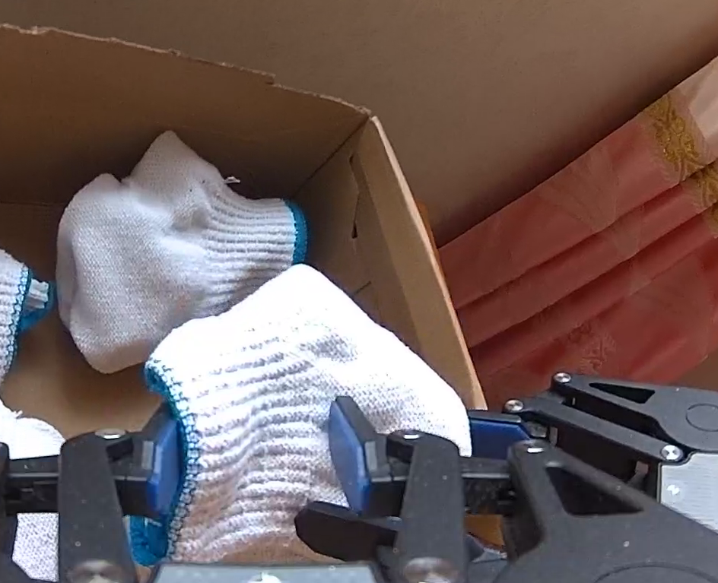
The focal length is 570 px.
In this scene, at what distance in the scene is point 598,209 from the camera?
2.429 ft

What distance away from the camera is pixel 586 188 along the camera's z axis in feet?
2.45

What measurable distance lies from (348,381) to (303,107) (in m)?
0.15

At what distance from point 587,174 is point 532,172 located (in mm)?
114

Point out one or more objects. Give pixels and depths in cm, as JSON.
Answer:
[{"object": "pink curtain", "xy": [687, 234], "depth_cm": 73.3}, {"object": "open cardboard box", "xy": [42, 44], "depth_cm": 17.0}, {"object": "folded white knit glove", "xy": [300, 370], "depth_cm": 15.4}]

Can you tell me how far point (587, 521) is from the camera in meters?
0.07

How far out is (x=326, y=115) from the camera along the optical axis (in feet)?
0.87

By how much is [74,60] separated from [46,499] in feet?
0.56

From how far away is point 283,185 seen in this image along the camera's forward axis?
30.2cm

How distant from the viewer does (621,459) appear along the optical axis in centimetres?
16.8

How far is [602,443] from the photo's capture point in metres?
0.17

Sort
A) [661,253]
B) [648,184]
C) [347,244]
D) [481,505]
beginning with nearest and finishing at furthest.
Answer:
[481,505], [347,244], [648,184], [661,253]

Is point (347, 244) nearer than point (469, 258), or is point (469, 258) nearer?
point (347, 244)

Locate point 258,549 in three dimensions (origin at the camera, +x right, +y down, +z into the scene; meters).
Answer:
(-0.025, 0.070, 0.140)

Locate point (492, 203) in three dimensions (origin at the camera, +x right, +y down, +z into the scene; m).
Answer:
(0.220, -0.141, 0.900)

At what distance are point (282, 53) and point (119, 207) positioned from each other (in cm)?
34.9

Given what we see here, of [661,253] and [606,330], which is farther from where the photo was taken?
[606,330]

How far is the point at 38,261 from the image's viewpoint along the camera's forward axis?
23.6 cm
